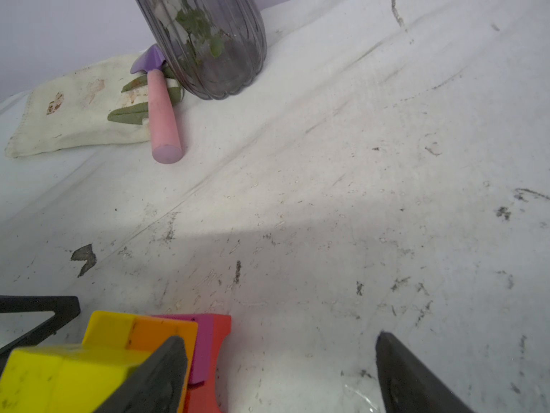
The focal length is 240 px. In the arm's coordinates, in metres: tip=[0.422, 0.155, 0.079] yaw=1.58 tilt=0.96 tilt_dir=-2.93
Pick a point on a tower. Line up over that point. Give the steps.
Tower: pixel (105, 372)
Going straight down, the gripper lands at: (303, 342)
Error right in the picture ≈ -0.051 m
Error up in the picture ≈ -0.007 m
Picture right, in the arm's axes = (cos(yaw), sin(yaw)) = (cos(1.58), sin(1.58)) = (-0.009, 1.000)
Picture up, in the arm's axes = (-sin(yaw), cos(yaw)) = (-1.000, -0.009)
Move = error right × picture right + error up × picture up = -0.051 × (-0.009, 1.000) + (-0.007) × (-1.000, -0.009) = (0.007, -0.051) m
New position = tip + move = (0.422, 0.155) + (0.007, -0.051) = (0.429, 0.104) m
Length of the move = √(0.007² + (-0.051)²) = 0.051 m
Lined up to begin with (within 0.02 m)? 0.051 ≥ 0.02, so no
